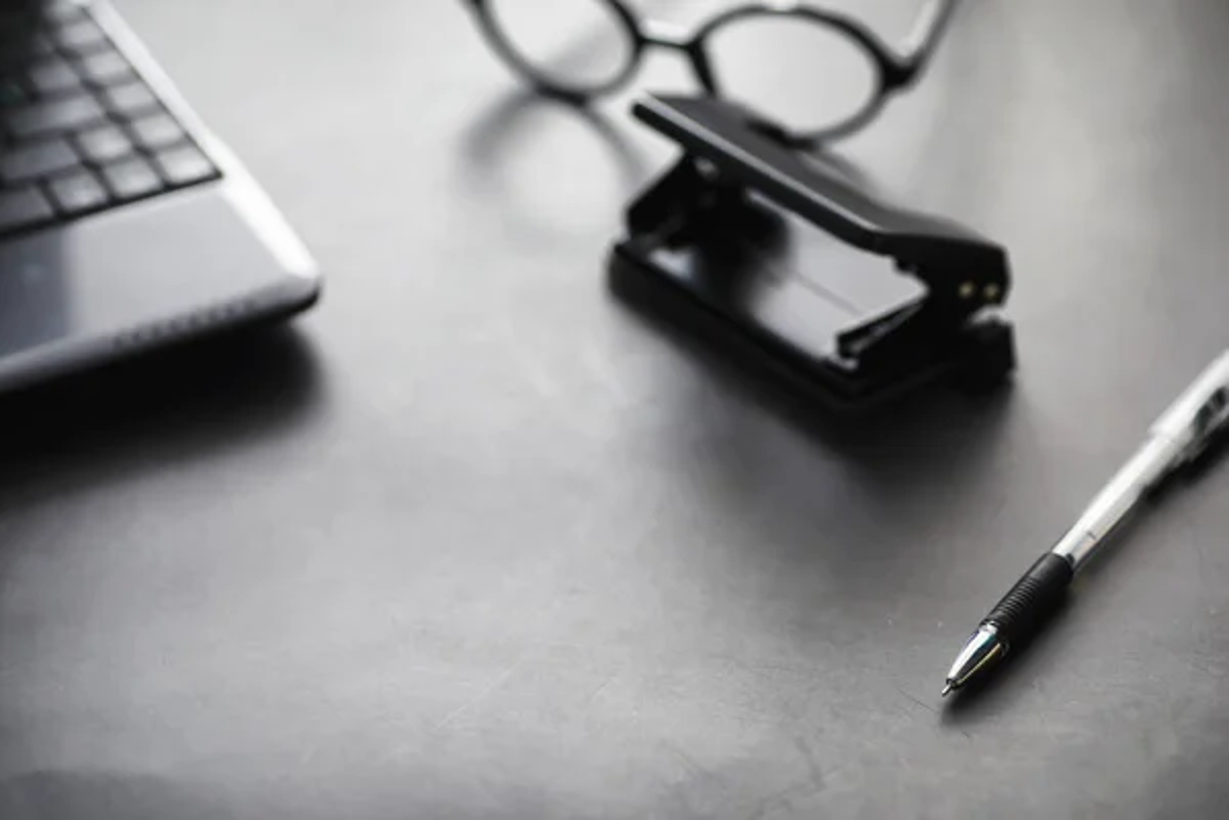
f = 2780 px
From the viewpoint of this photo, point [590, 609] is 57.2 centimeters away.
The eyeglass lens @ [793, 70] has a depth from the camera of 72.8 centimeters.
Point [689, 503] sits 59.5 centimeters from the camera.
